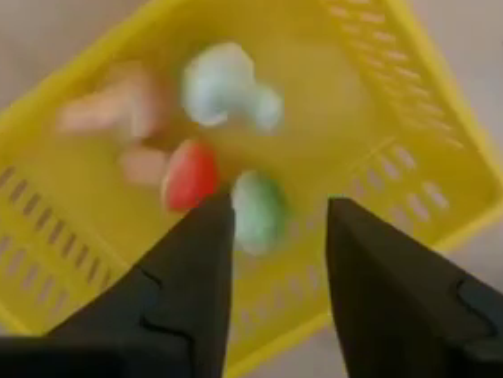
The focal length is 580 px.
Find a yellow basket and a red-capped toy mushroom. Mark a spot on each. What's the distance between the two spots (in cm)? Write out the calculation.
Yellow basket: at (22, 212), depth ≈ 20.4 cm
Red-capped toy mushroom: at (185, 174), depth ≈ 20.2 cm
Gap across the image ≈ 5.9 cm
Depth gap = 20.4 - 20.2 = 0.2 cm
Straight-line distance = sqrt(gap across the image^2 + depth gap^2) = sqrt(5.9^2 + 0.2^2) = 5.9 cm
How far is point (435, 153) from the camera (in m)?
0.19
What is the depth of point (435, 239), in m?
0.18
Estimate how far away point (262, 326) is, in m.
0.19
